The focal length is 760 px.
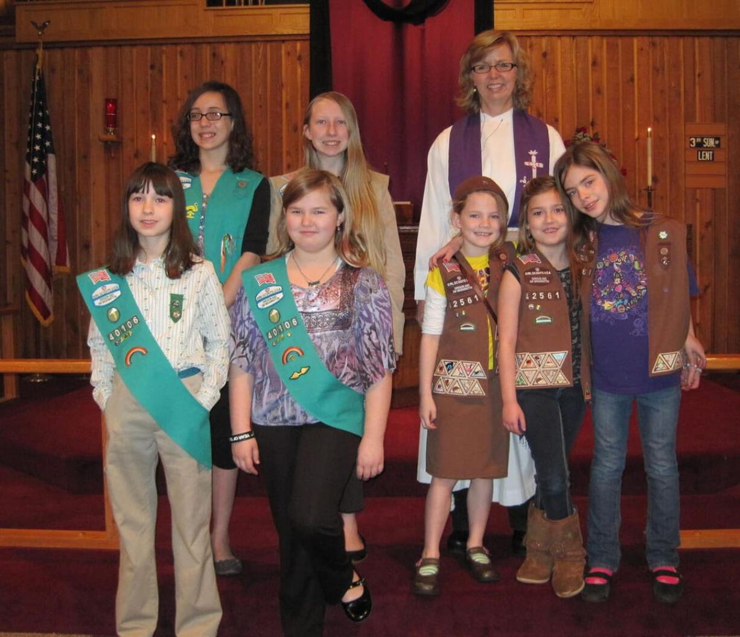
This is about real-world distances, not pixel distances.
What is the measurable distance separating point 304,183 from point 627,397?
1219 millimetres

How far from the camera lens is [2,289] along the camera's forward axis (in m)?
6.88

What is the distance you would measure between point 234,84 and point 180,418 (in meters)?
5.16

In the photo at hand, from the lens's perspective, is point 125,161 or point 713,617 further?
point 125,161

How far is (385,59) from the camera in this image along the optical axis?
6098 mm

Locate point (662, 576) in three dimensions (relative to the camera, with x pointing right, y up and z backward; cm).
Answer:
(95, -83, -244)

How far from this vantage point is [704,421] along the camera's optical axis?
4.23 meters

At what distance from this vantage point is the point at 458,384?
245cm

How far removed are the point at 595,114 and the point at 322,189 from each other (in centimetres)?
503

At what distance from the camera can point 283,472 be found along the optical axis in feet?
6.97

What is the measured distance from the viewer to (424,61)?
609 cm

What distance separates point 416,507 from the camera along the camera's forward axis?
3.40m

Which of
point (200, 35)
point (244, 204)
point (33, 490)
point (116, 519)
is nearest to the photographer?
point (116, 519)

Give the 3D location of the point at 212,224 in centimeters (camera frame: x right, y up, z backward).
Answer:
(-53, 32, -255)

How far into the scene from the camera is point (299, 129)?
6.68 m

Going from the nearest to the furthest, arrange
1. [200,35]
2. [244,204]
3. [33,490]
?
[244,204] < [33,490] < [200,35]

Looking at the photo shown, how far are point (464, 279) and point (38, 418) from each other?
10.6 feet

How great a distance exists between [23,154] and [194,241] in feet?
17.2

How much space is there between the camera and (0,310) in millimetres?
5574

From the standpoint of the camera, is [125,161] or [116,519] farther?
[125,161]

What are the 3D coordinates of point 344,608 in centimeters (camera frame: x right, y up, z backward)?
(-8, -90, -236)

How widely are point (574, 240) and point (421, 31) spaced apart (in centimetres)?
414

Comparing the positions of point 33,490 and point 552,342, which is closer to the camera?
point 552,342
